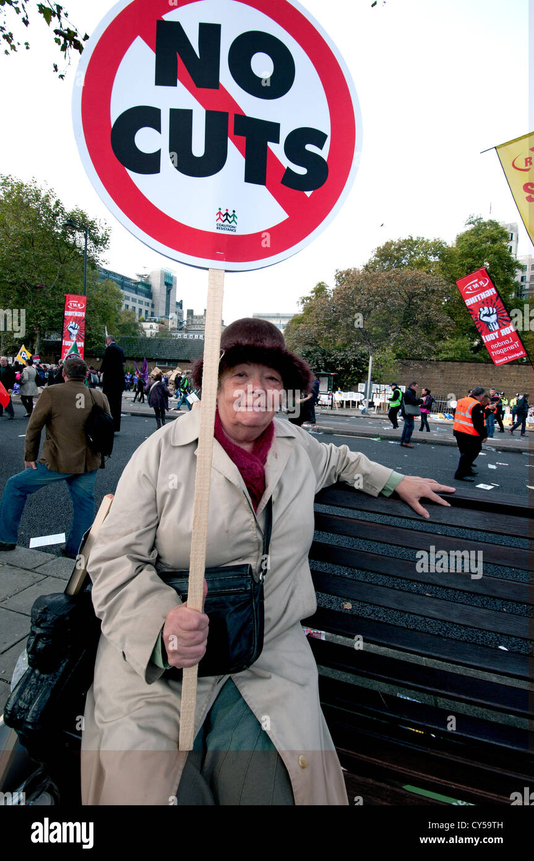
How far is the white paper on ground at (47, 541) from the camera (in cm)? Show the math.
Endpoints: (29, 543), (65, 538)
Actual size ≈ 37.1 cm
Size in pixels = sqrt((65 - 29)^2 + (543 - 538)^2) = 36 px
Focal length ≈ 440 px
Depth = focal length * actual size / size in pixels = 440 * 37.1 / 36 = 453.4 cm
